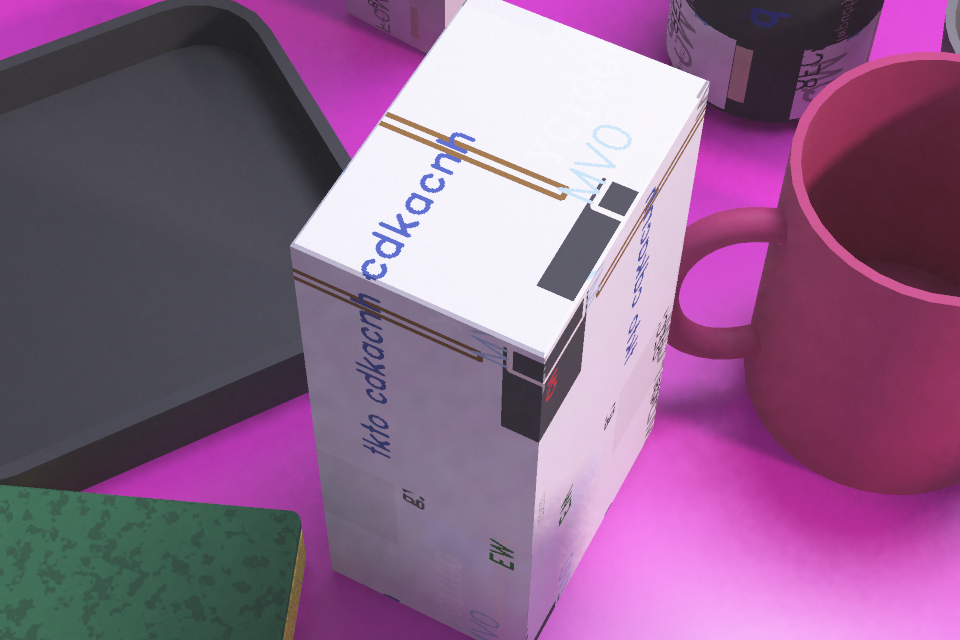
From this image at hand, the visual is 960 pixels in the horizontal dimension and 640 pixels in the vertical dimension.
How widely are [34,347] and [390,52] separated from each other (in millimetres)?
170

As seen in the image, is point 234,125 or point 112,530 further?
point 234,125

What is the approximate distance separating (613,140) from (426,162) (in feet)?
0.146

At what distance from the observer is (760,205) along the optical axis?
64.6cm

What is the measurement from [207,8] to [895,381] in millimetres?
280

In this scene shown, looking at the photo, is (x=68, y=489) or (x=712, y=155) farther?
(x=712, y=155)

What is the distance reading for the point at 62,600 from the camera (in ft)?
1.750

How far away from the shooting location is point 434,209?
0.435m

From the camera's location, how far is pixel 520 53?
0.461m

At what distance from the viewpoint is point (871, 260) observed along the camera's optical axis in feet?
2.060

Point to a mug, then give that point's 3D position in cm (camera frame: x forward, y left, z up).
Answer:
(833, 318), at (52.6, -9.8, 0.0)

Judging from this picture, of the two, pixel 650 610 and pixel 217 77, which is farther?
pixel 217 77

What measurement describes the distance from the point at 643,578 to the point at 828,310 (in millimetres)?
102

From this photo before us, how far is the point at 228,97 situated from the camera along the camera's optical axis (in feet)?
2.186

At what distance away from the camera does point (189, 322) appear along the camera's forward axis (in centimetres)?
61.4

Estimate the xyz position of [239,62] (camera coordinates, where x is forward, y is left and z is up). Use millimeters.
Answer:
(675, 86, 92)

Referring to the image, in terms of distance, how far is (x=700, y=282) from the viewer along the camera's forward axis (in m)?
0.628

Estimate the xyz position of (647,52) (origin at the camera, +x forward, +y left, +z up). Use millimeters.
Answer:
(683, -60, 96)
